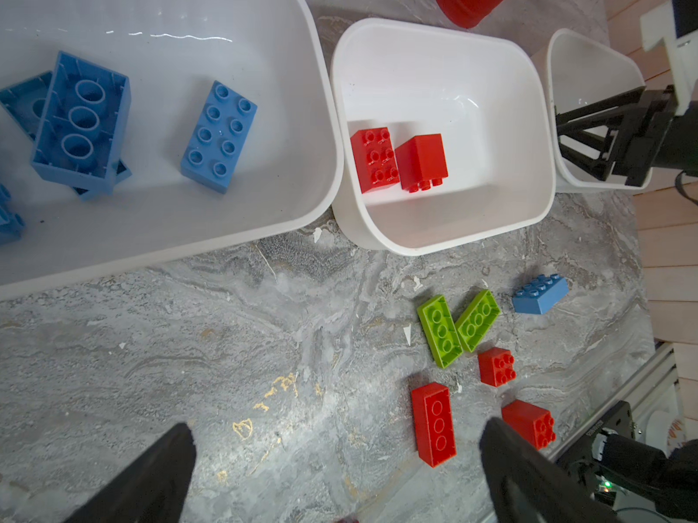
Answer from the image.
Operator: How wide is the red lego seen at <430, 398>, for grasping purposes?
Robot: 38mm
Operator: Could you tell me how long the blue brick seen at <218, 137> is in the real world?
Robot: 66mm
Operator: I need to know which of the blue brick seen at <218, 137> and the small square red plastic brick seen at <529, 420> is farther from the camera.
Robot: the small square red plastic brick
